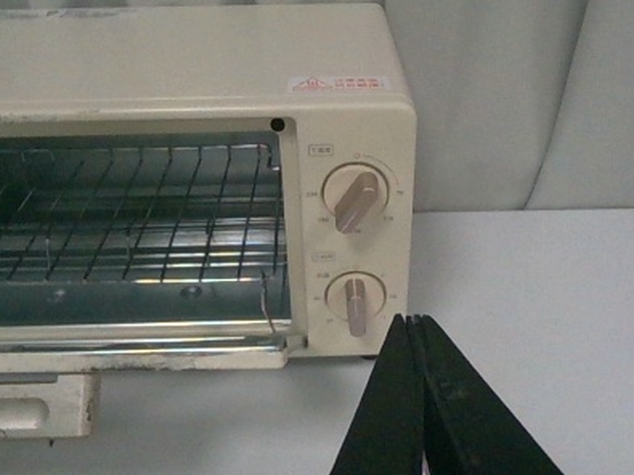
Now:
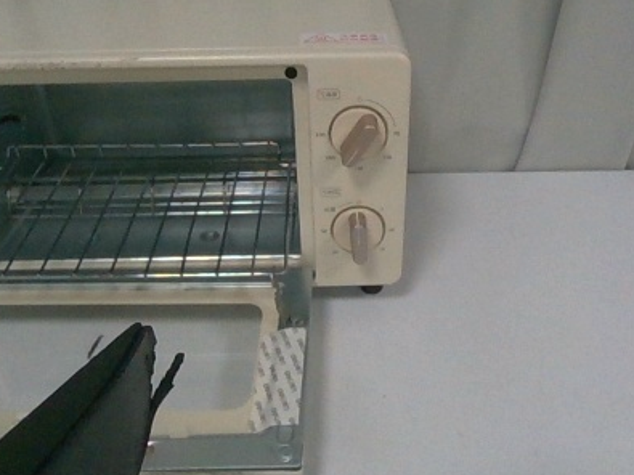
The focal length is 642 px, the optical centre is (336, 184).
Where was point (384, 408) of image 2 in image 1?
out of view
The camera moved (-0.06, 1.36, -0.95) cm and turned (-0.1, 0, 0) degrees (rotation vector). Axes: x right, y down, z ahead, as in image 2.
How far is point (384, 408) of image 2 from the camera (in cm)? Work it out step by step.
Match in image 1: out of view, so can't triangulate
Depth ≈ 40.3 cm
